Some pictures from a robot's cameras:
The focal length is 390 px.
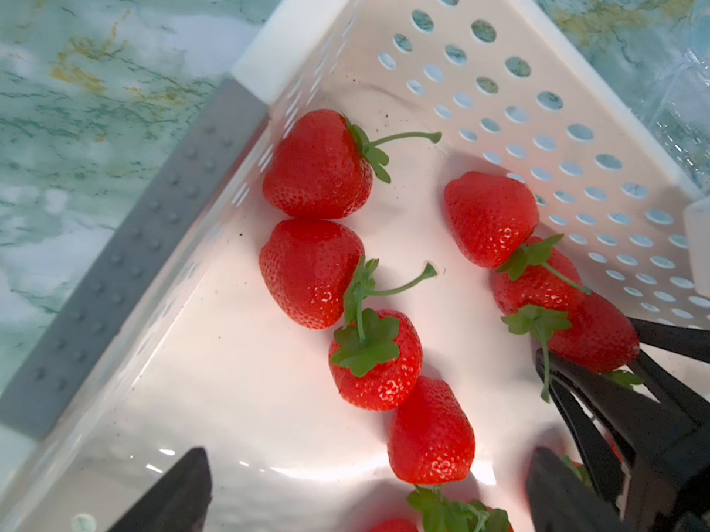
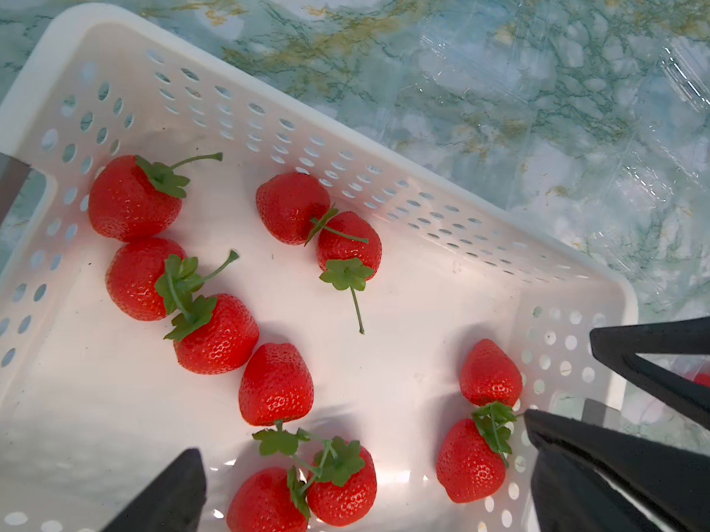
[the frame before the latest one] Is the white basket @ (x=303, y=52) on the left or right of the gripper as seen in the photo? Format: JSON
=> {"result": "left"}
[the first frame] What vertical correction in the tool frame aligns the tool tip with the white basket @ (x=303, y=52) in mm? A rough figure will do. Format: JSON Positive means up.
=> {"up_mm": 84}
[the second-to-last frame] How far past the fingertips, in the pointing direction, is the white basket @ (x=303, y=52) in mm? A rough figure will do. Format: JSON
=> {"result_mm": 38}
